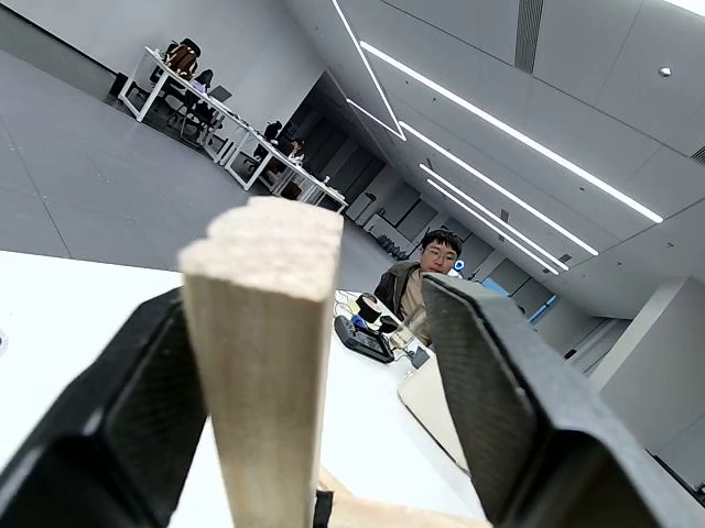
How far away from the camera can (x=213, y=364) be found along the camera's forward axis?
6.3cm

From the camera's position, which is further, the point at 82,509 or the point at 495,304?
the point at 495,304

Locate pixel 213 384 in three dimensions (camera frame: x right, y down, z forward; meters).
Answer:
(-0.027, 0.022, 0.067)

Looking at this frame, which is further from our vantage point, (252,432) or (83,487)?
(252,432)

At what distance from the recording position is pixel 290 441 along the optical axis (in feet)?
0.244

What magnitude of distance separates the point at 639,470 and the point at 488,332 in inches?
1.07

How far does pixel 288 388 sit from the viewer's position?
2.52 inches

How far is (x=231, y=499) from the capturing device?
8.9 cm

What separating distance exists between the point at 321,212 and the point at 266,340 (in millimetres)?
36

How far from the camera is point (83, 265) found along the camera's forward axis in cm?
41.9

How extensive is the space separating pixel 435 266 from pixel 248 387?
5.227ft

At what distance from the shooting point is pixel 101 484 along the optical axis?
0.052 meters

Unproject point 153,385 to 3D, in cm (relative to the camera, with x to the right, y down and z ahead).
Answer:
(-3.4, 2.0, 5.9)

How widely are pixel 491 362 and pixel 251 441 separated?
55 mm

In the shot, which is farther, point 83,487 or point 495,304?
point 495,304

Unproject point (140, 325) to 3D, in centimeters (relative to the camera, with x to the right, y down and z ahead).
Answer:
(-4.0, 1.0, 6.5)

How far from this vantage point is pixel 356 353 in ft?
2.691

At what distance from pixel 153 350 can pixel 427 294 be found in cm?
6.8

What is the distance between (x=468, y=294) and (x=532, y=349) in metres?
0.017

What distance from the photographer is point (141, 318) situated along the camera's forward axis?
66mm

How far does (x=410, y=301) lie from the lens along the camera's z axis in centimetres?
156.3
